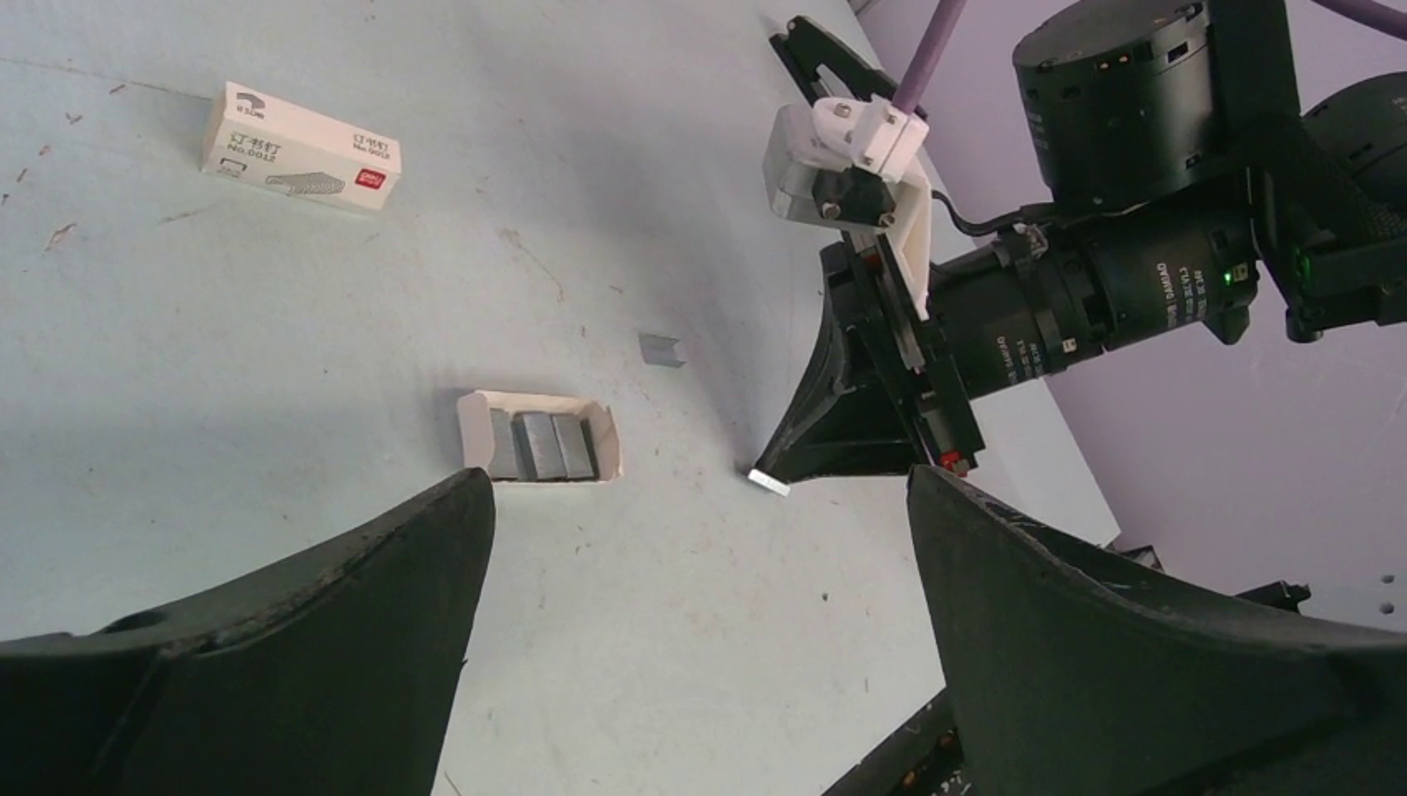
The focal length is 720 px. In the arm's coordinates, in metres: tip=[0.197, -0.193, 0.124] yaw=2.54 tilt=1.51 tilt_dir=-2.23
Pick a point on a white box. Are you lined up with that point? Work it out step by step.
White box: at (281, 148)
Spot straight below the gripper: (447, 623)
Gap right in the picture ~ -0.097 m
Gap up in the picture ~ 0.127 m
Picture right, in the arm's axes = (cos(yaw), sin(yaw)) = (cos(2.54), sin(2.54)) = (-0.824, 0.566)
Picture up, in the arm's axes = (-sin(yaw), cos(yaw)) = (-0.566, -0.824)
Move = gap right * picture right + gap up * picture up = -0.097 * (-0.824, 0.566) + 0.127 * (-0.566, -0.824) = (0.008, -0.160) m
Target = tip + move = (0.197, -0.193) + (0.008, -0.160) = (0.205, -0.353) m
Distance to move = sqrt(0.008**2 + (-0.160)**2) = 0.160 m
Lined up (within 0.02 m)? 0.160 >= 0.02, so no
